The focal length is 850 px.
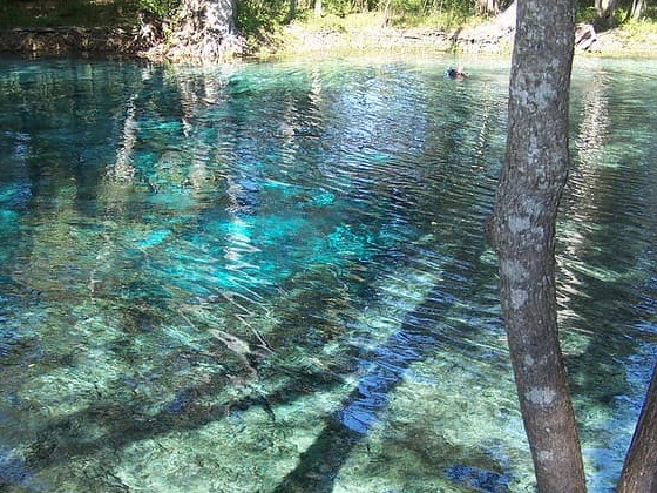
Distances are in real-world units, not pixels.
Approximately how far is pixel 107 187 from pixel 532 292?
36.4 ft

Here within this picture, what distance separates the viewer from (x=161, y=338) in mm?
7884

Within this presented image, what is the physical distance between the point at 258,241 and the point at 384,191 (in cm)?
308

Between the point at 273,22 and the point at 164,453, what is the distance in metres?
27.1

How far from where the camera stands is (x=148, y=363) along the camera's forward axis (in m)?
7.38

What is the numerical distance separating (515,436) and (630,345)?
7.29 feet

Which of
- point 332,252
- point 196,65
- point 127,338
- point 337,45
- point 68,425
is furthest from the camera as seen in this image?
point 337,45

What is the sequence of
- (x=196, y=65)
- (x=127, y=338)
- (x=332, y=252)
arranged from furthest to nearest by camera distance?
(x=196, y=65), (x=332, y=252), (x=127, y=338)

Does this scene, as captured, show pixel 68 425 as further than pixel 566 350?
No

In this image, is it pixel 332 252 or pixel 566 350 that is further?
pixel 332 252

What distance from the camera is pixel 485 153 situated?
630 inches

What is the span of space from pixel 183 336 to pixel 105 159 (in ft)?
25.5

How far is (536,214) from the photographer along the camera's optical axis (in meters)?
2.85

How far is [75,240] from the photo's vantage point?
420 inches

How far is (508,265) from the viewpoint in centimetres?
293

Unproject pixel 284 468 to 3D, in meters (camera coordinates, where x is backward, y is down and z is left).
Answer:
(-5.91, 1.56, 0.31)

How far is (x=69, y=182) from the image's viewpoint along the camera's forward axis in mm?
13340

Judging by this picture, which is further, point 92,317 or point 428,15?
point 428,15

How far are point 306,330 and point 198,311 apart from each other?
1164mm

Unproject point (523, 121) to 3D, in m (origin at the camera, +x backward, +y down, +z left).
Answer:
(-2.79, -0.41, -0.64)

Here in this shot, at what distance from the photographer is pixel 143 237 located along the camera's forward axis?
10875 millimetres

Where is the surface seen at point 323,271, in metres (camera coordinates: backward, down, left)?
(-9.81, 0.29, 0.06)

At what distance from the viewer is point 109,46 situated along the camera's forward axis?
27.8m
